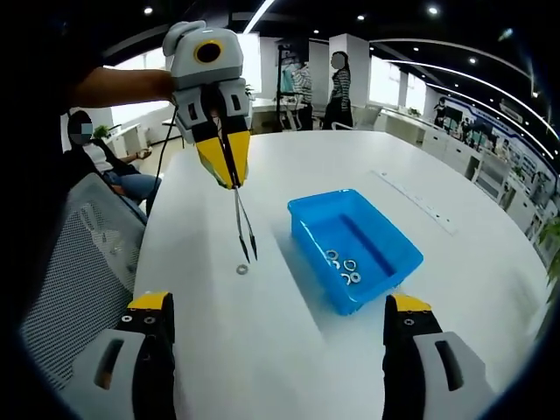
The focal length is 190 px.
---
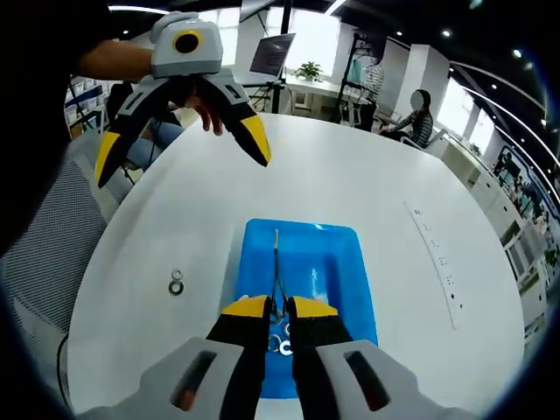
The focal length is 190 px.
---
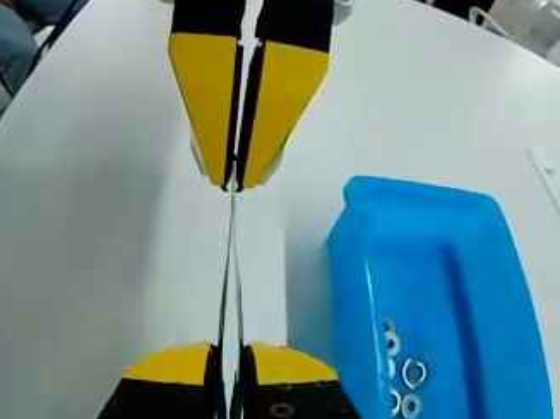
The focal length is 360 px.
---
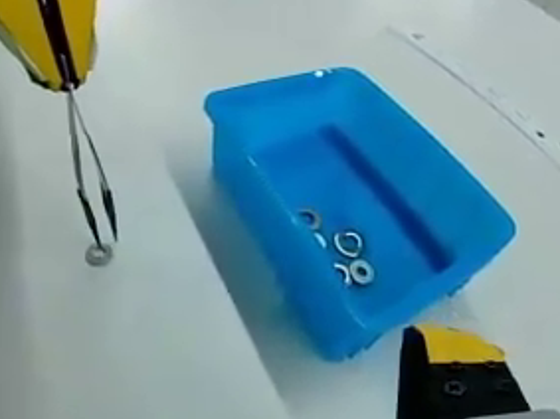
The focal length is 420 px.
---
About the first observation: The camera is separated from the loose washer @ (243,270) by 9.1 inches.
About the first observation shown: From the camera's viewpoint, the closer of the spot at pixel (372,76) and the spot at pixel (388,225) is the spot at pixel (388,225).
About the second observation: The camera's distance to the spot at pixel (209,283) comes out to 7.4 inches.
